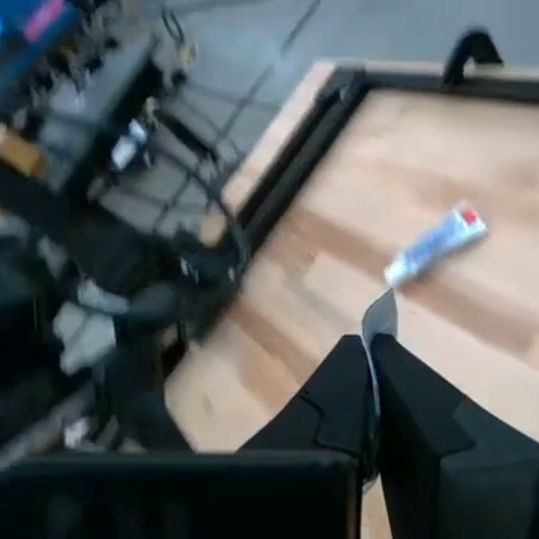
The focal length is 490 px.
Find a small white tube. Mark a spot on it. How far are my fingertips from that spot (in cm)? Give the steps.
Where the fingertips would meet: at (368, 355), depth: about 10.9 cm
Small white tube: at (461, 229), depth: about 44.5 cm
Ahead = object depth - fingertip depth = 44.5 - 10.9 = 33.6 cm
Right of the fingertips: about 11.8 cm
Down from the fingertips: about -5.8 cm
Distance = sqrt(ahead^2 + right^2 + down^2) = sqrt(33.6^2 + 11.8^2 + (-5.8)^2) = 36.1 cm
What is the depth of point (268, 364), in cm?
53.7
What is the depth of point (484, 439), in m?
0.062
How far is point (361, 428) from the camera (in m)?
0.067
